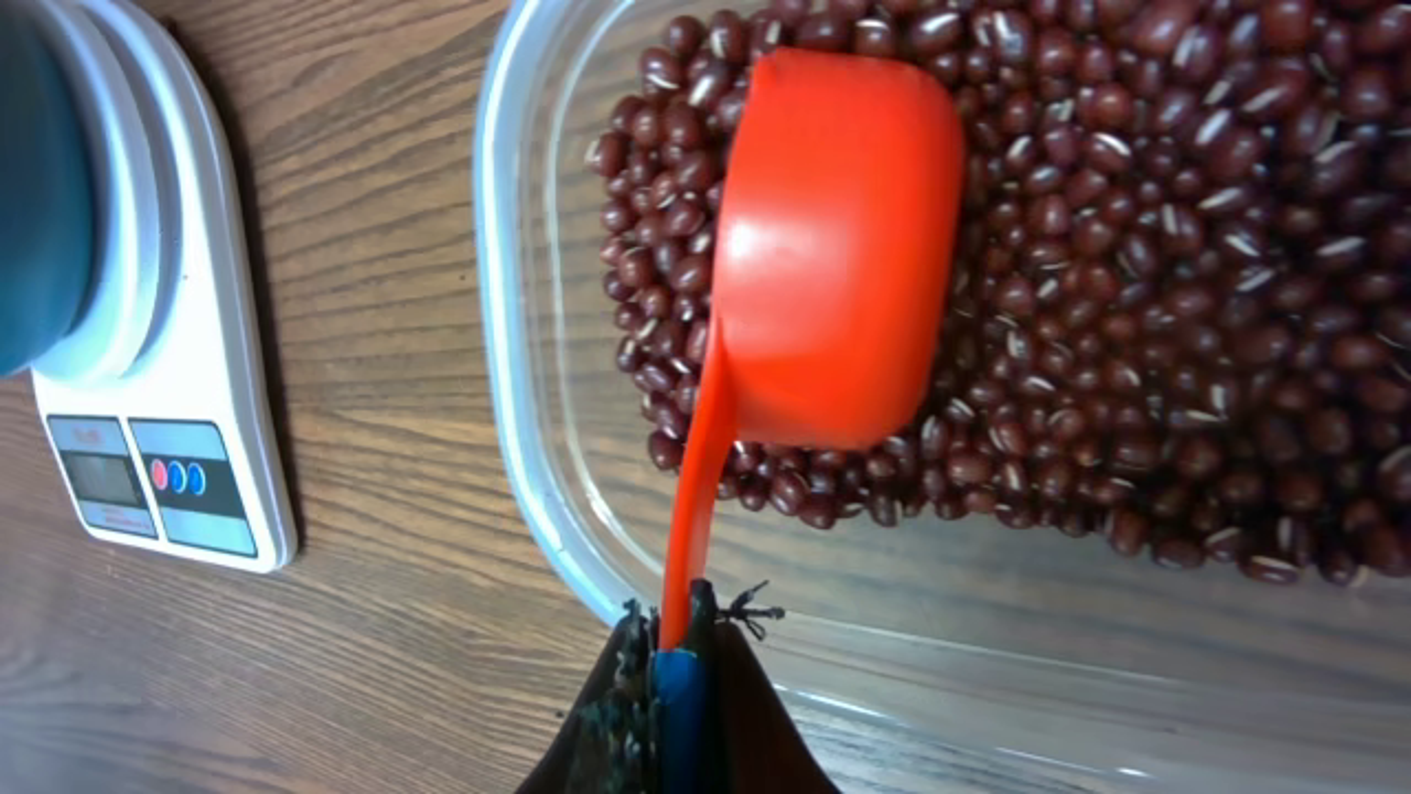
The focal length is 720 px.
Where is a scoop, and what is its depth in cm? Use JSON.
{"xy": [841, 206], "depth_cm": 9.8}
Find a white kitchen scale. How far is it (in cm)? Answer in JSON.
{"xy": [148, 382], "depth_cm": 27.3}
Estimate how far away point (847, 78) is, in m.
0.103
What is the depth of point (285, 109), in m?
0.247
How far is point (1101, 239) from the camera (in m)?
0.110
